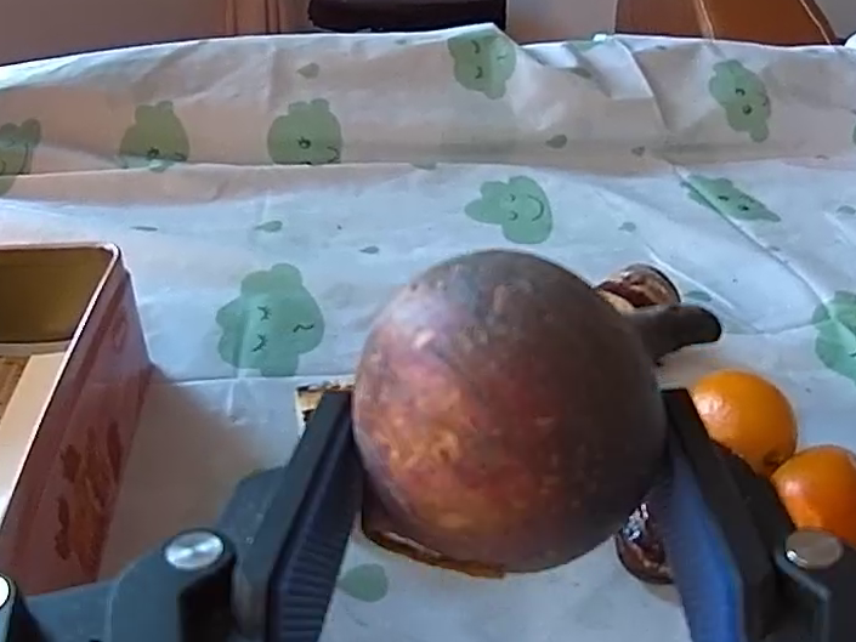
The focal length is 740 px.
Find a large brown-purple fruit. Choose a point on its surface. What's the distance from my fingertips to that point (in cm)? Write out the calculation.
Where the fingertips would meet: pixel (503, 413), depth ≈ 13.1 cm
Large brown-purple fruit: pixel (509, 416), depth ≈ 8.9 cm
Forward = object depth − fingertip depth = 8.9 − 13.1 = -4.2 cm
Right of the fingertips ≈ 0.1 cm
Down from the fingertips ≈ -1.1 cm
Total distance = √(forward² + right² + down²) = √((-4.2)² + 0.1² + (-1.1)²) = 4.3 cm
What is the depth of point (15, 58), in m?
1.316
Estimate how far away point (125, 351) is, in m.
0.220
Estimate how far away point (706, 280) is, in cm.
32.8
